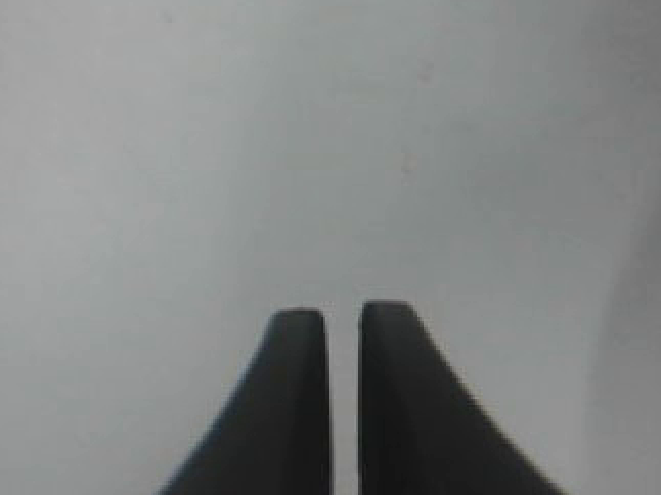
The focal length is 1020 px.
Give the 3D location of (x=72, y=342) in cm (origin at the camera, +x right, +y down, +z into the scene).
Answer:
(-5.8, 2.1, 23.6)

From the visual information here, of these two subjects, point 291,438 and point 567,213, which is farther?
point 567,213

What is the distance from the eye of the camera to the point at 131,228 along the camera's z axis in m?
0.227

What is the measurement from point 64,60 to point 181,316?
0.063 metres

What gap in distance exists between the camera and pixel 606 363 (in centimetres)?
24.2

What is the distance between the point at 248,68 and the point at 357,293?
57 millimetres

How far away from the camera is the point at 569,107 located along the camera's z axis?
22.3 centimetres

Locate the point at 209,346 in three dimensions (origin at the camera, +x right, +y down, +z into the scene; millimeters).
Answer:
(-27, 22, 237)

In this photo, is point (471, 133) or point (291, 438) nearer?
point (291, 438)

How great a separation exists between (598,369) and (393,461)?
0.164 meters

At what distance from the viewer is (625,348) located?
0.241 m

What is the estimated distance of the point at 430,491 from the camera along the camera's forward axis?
0.271 ft

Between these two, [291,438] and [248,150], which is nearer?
[291,438]

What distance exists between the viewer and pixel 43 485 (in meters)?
0.248

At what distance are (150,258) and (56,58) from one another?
0.049 m

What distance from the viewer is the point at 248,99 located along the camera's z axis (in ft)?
0.718

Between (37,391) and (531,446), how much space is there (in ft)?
0.375

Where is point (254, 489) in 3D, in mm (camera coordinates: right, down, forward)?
(-6, 18, 81)

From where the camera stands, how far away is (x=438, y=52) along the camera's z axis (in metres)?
0.217

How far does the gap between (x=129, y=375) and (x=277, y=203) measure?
0.053 m

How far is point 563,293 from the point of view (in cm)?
23.6
